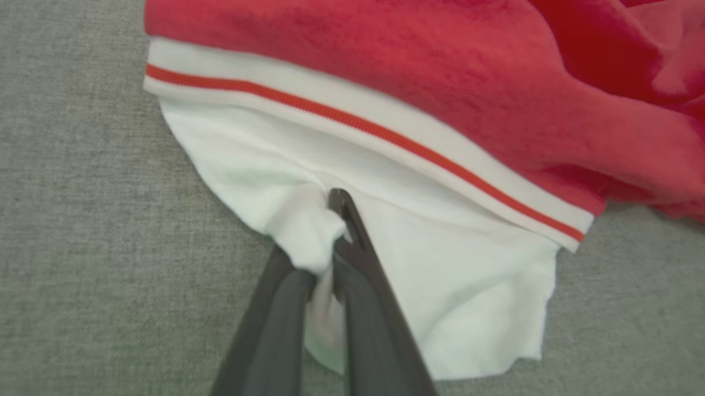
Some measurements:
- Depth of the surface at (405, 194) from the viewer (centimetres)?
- 11.7 cm.
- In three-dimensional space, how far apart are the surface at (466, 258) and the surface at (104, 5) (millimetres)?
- 163 mm.
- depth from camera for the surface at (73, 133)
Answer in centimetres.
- 9.8 cm.
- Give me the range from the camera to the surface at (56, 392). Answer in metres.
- 0.077 m.
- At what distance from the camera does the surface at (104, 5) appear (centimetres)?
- 11.8 cm.
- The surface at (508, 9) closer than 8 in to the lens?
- Yes.
